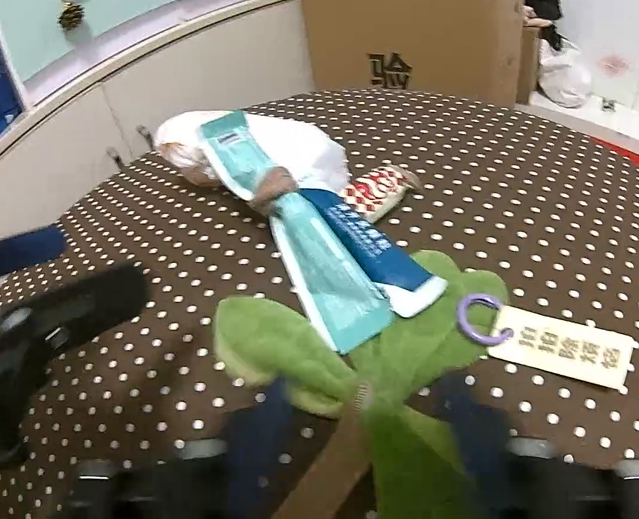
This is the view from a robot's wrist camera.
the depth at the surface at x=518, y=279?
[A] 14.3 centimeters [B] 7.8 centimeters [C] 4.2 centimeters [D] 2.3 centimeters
[A]
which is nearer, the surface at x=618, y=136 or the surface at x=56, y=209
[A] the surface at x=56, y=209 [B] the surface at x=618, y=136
[A]
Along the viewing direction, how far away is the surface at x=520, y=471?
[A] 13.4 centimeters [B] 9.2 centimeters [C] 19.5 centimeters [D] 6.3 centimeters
[D]
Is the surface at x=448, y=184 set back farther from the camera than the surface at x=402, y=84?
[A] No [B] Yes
[A]
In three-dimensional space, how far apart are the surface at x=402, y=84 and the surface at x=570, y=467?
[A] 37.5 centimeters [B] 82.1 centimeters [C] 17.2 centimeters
[B]
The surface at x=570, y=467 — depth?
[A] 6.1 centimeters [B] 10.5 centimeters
[A]
